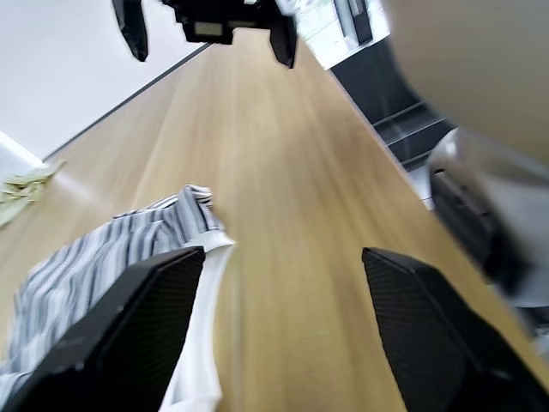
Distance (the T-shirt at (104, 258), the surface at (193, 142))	189 millimeters.
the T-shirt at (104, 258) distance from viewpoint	255 millimeters.
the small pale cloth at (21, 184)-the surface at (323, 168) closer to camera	The surface at (323, 168).
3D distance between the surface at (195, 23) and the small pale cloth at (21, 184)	709 millimeters.
